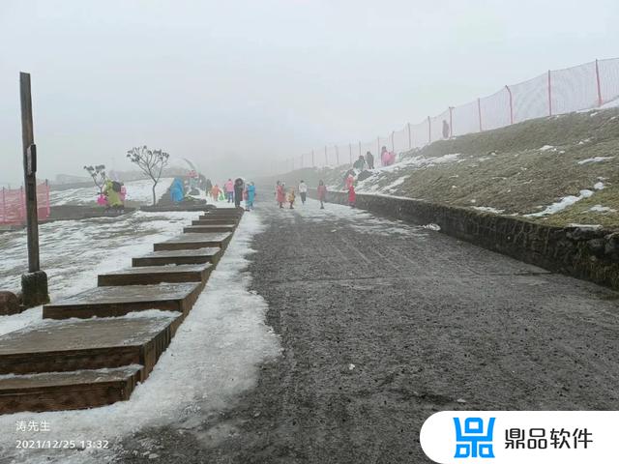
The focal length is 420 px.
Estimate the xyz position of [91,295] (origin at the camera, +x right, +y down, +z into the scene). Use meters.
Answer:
(-2.37, 0.69, 4.52)

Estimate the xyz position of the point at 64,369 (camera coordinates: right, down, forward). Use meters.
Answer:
(-1.72, 0.97, 2.92)

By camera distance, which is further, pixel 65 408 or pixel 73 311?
pixel 73 311

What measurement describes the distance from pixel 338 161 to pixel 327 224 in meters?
40.0

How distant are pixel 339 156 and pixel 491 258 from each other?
150 feet

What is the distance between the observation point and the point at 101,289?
4.89 metres

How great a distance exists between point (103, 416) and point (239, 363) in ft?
3.30

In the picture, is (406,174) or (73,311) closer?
(73,311)

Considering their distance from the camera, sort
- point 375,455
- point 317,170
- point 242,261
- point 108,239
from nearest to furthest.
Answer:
point 375,455, point 242,261, point 108,239, point 317,170

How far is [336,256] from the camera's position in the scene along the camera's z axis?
7949mm

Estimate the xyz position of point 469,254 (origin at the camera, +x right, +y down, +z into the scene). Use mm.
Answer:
(3001, 426, 7785)

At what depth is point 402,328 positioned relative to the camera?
3.97 meters

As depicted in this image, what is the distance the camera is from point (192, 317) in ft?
14.1

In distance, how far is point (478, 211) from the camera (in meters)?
9.18

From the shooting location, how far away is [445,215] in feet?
34.9

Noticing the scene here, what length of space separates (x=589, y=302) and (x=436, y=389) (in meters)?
3.05

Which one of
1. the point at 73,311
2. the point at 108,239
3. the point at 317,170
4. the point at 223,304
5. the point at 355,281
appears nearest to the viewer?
the point at 73,311

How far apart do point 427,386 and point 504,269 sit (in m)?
4.34

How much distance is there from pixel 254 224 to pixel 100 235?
4.75 m

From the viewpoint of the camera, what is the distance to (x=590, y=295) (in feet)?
16.4

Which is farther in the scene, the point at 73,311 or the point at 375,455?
the point at 73,311

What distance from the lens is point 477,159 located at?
1839 centimetres

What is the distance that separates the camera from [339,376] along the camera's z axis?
9.78 feet
